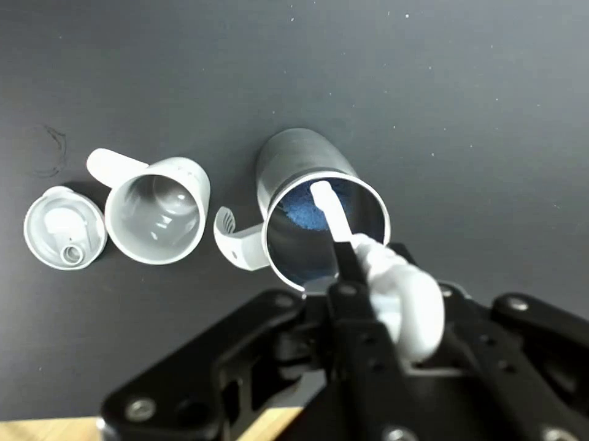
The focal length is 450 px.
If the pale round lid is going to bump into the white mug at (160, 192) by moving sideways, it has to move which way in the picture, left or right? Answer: right
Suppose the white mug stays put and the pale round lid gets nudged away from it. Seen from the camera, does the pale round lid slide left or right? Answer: left
